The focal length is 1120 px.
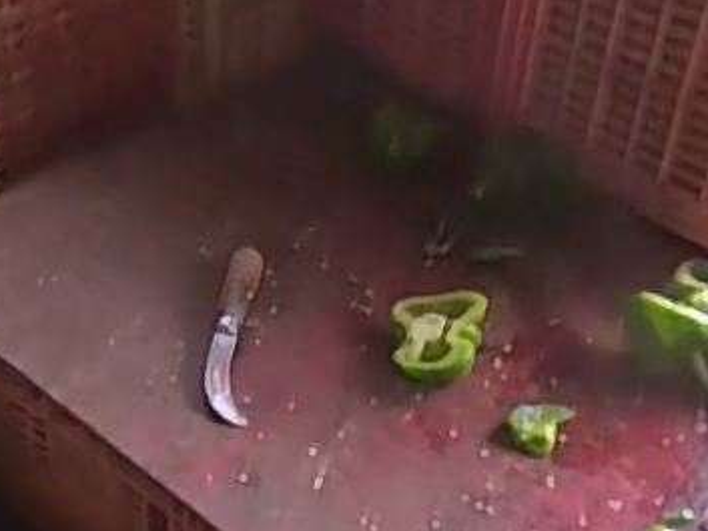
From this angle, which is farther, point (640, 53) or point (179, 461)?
point (640, 53)

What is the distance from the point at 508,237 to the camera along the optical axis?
101.0 cm

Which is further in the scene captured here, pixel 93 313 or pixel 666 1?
pixel 666 1

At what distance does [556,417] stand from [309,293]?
233 millimetres

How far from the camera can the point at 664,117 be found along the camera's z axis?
1.005 meters

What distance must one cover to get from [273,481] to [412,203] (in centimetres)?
37.1

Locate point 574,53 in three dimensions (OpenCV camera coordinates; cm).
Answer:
(20.3, -19.6, 106.9)

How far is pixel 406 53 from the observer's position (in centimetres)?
124.0

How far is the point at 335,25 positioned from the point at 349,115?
0.186 m

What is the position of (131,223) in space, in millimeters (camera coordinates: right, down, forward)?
(-200, -38, 1006)

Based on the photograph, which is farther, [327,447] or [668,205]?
[668,205]

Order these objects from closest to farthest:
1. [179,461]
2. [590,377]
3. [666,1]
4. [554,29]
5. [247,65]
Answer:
1. [179,461]
2. [590,377]
3. [666,1]
4. [554,29]
5. [247,65]

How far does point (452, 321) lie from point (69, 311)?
30.3 cm

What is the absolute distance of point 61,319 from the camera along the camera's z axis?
87.6 centimetres

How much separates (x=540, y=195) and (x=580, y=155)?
75 mm

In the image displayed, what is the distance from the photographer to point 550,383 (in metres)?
0.876

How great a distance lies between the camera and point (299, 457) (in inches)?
30.39

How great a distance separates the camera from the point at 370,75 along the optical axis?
126.7 cm

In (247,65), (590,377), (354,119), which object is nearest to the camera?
(590,377)

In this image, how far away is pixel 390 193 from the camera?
1.060m

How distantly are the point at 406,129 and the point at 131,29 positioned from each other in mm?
375

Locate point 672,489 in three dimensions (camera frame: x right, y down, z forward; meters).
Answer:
(0.219, 0.155, 0.779)

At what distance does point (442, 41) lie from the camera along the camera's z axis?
3.929ft
